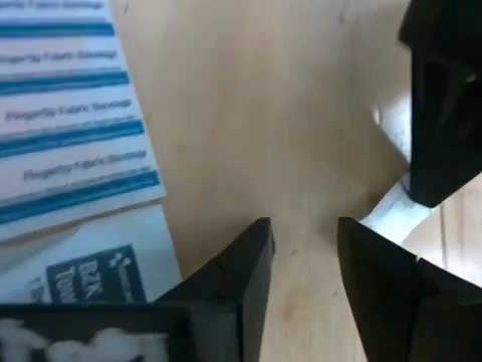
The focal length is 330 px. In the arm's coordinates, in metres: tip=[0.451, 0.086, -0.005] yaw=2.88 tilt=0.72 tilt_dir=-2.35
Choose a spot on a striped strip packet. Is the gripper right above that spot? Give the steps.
Striped strip packet: pixel (45, 111)
Spot straight below the gripper: (304, 236)
Error right in the image ≈ -0.079 m
Error up in the image ≈ 0.029 m
Image right, in the arm's axes = (cos(yaw), sin(yaw)) = (cos(2.88), sin(2.88)) = (-0.966, 0.259)
Image up, in the arm's axes = (-sin(yaw), cos(yaw)) = (-0.259, -0.966)
Move = error right · image right + error up · image up = -0.079 · (-0.966, 0.259) + 0.029 · (-0.259, -0.966) = (0.069, -0.048) m
New position = tip + move = (0.451, 0.086) + (0.069, -0.048) = (0.520, 0.038) m
Distance to move = √(0.069² + (-0.048)²) = 0.084 m
Lined up (within 0.02 m)? 0.084 ≥ 0.02, so no
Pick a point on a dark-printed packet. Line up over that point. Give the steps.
Dark-printed packet: pixel (100, 277)
Spot straight below the gripper: (304, 236)
Error right in the image ≈ -0.061 m
Error up in the image ≈ -0.013 m
Image right, in the arm's axes = (cos(yaw), sin(yaw)) = (cos(2.88), sin(2.88)) = (-0.966, 0.259)
Image up, in the arm's axes = (-sin(yaw), cos(yaw)) = (-0.259, -0.966)
Move = error right · image right + error up · image up = -0.061 · (-0.966, 0.259) + (-0.013) · (-0.259, -0.966) = (0.062, -0.003) m
New position = tip + move = (0.451, 0.086) + (0.062, -0.003) = (0.513, 0.083) m
Distance to move = √(0.062² + (-0.003)²) = 0.062 m
Lined up already (within 0.02 m)? 0.062 ≥ 0.02, so no
